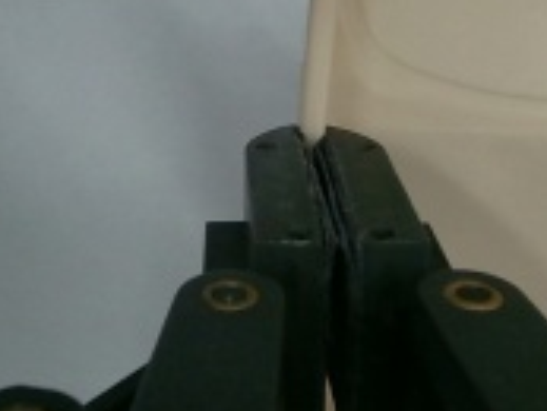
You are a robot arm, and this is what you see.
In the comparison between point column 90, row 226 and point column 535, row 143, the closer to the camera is point column 535, row 143.
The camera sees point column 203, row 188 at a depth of 6.8 in.
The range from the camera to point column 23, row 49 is 7.0 in.
